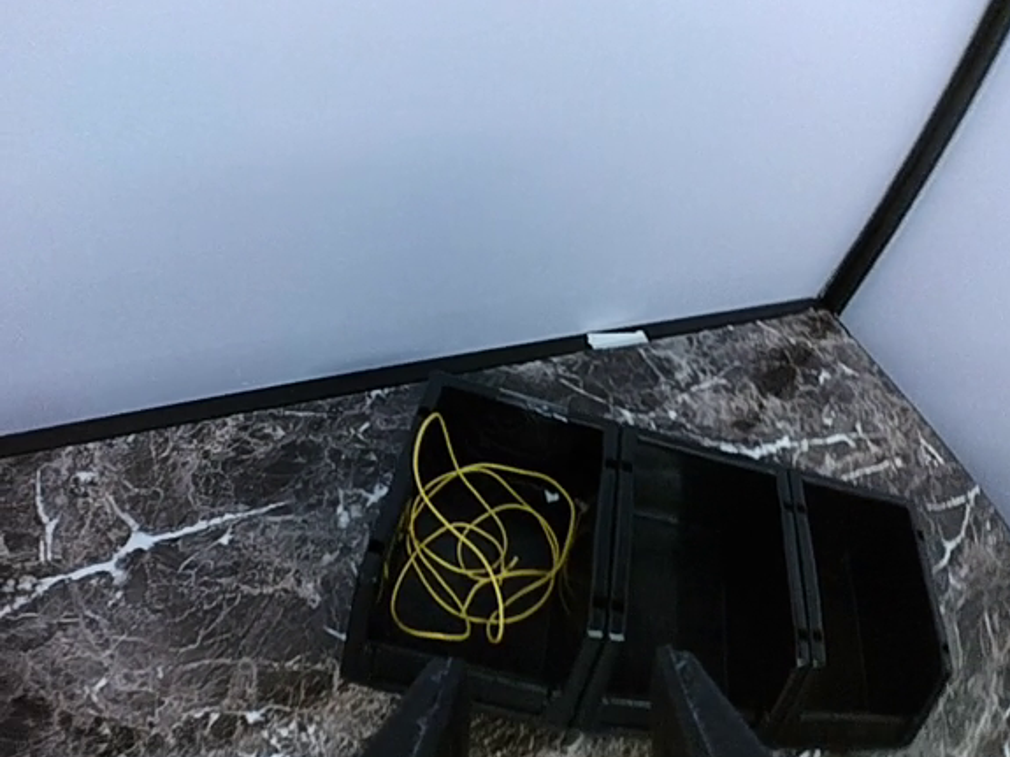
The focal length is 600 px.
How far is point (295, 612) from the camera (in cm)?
30.8
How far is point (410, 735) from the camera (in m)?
0.068
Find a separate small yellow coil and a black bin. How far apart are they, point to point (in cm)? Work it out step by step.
Separate small yellow coil: pixel (485, 571), depth ≈ 35.0 cm
Black bin: pixel (575, 448), depth ≈ 37.9 cm
Offset across the image ≈ 9.1 cm
Depth offset = 37.9 - 35.0 = 2.9 cm
Straight-line distance = √(offset across the image² + depth offset²) = √(9.1² + 2.9²) = 9.6 cm
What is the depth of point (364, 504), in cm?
37.1
